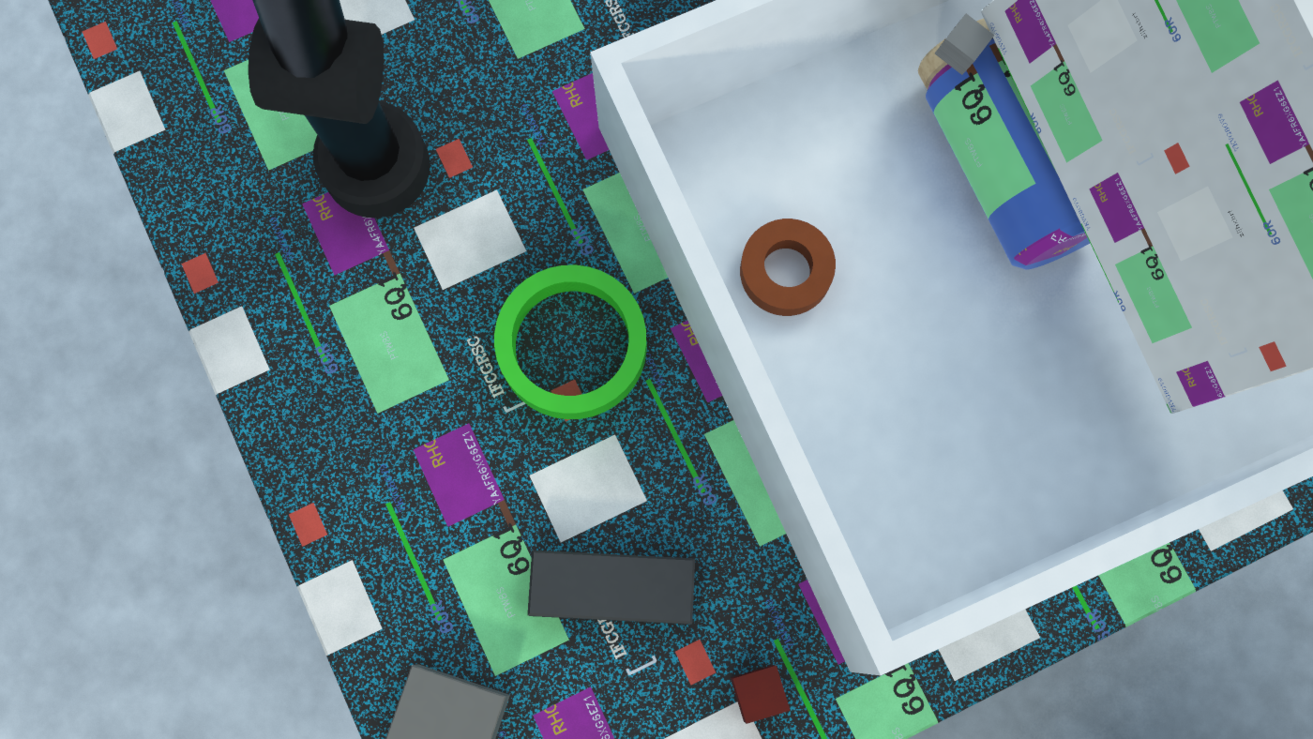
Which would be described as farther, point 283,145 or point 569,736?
point 283,145

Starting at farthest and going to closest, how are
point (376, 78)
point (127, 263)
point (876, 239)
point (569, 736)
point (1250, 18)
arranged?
point (127, 263)
point (876, 239)
point (569, 736)
point (376, 78)
point (1250, 18)

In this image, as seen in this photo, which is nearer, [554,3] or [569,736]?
[569,736]

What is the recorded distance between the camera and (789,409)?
885 millimetres

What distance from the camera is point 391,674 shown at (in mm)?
854

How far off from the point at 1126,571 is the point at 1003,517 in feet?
0.281

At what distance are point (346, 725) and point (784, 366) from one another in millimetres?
834

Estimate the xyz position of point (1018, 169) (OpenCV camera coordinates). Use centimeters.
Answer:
(22.7, -12.5, 84.3)

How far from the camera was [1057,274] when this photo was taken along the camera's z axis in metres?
0.904

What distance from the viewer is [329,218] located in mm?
915

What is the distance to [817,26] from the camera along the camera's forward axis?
887mm

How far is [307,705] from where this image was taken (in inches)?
58.80

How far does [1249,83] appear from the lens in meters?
0.692

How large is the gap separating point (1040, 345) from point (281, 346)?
504mm

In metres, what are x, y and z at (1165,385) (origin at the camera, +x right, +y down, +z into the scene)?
(0.304, 0.010, 0.807)

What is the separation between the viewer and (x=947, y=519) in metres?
0.871

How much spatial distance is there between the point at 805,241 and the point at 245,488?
89.4 centimetres

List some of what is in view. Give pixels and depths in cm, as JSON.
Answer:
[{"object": "block", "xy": [611, 587], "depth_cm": 84.2}]
